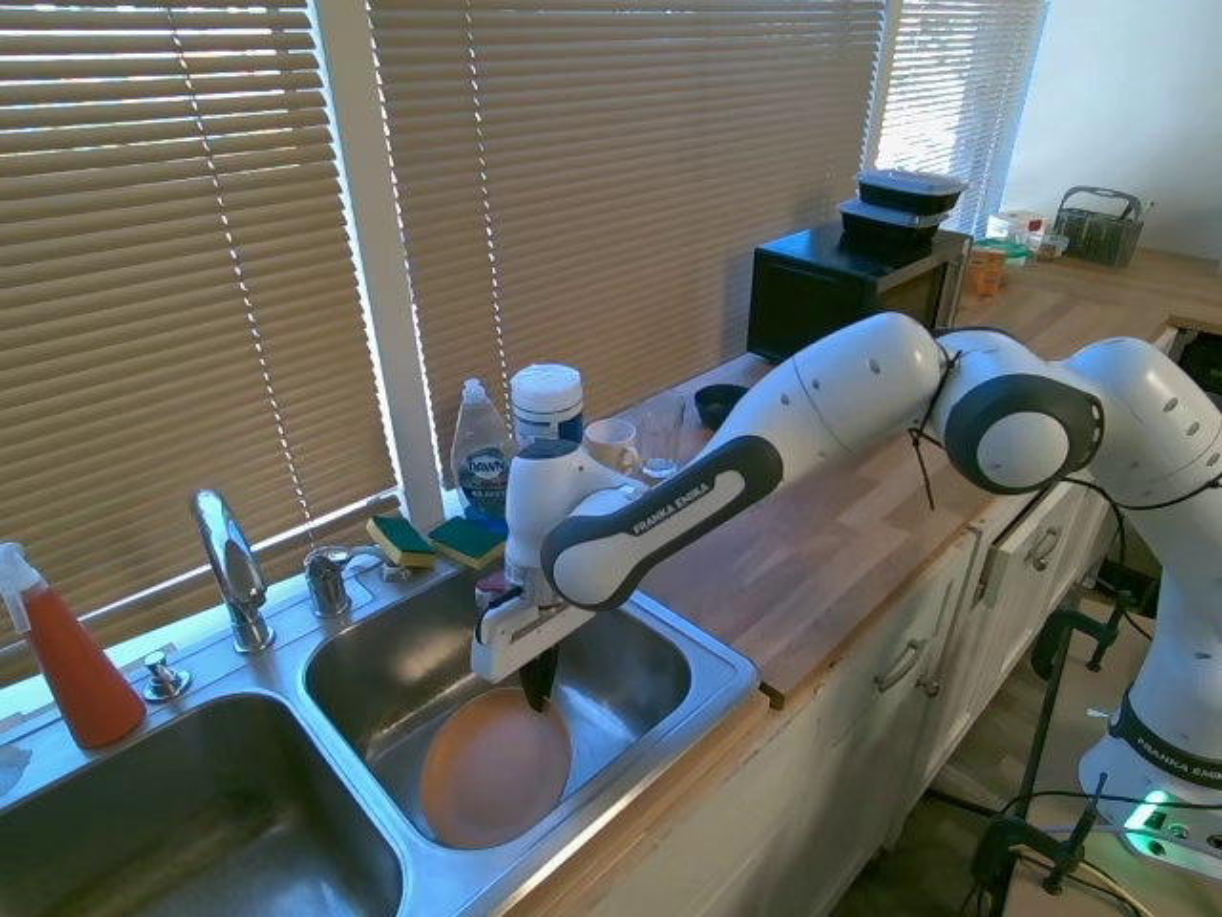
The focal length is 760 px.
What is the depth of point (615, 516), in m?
0.741
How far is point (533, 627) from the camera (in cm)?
88.9
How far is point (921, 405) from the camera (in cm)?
71.7
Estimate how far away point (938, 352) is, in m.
0.698
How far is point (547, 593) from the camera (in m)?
0.862
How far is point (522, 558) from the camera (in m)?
0.854
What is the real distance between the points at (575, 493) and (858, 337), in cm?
33.3
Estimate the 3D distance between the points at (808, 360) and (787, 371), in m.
0.023
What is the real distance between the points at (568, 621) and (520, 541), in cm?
15.0
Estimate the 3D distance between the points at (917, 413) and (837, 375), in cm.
9.3
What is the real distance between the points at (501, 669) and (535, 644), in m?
0.057
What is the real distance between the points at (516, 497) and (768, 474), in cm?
28.1
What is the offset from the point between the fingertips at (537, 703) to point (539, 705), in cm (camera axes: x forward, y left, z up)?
-1.7, -0.4, 0.3
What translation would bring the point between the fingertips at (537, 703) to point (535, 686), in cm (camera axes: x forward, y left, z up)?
-3.1, -0.1, 3.1
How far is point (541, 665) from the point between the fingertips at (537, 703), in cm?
7.0
